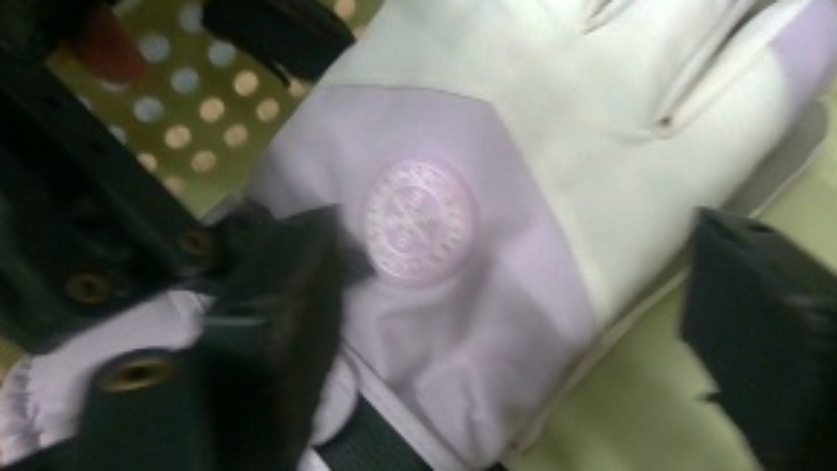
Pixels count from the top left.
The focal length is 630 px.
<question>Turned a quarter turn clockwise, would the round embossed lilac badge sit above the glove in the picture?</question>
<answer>Yes.</answer>
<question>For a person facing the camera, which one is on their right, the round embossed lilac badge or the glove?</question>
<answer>The round embossed lilac badge.</answer>
